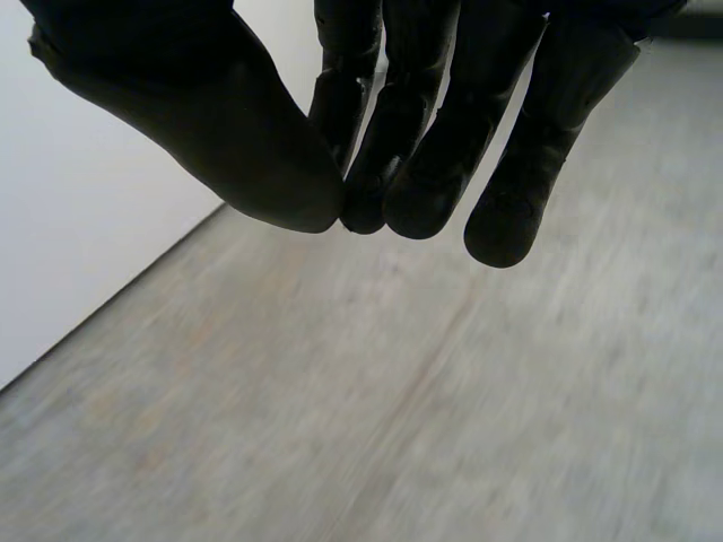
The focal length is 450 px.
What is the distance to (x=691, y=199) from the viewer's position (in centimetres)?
75.0

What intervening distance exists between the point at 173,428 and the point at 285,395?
0.17m

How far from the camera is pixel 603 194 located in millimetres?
788

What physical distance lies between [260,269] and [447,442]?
0.44 m

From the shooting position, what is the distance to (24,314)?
0.70 m

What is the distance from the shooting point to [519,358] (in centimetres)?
60.9

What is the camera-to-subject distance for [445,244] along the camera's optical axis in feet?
2.53

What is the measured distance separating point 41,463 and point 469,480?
0.60 m

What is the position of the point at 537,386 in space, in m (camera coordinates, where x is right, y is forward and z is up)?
(0.234, 0.578, -0.156)

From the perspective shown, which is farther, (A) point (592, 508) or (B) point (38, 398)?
(B) point (38, 398)

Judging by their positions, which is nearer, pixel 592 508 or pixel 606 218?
pixel 592 508

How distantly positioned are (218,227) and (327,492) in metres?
0.57

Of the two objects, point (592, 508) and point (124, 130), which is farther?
point (124, 130)

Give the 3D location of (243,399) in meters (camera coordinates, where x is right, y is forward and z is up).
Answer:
(-0.164, 0.640, -0.190)

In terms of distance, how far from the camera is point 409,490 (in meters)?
0.52

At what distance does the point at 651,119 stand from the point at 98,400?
115.4 cm

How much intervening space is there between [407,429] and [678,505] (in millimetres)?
298

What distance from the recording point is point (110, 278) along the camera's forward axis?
0.80 metres

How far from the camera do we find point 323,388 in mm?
628

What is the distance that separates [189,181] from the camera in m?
0.85

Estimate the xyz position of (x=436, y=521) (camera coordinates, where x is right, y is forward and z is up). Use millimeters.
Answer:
(89, 496, -285)
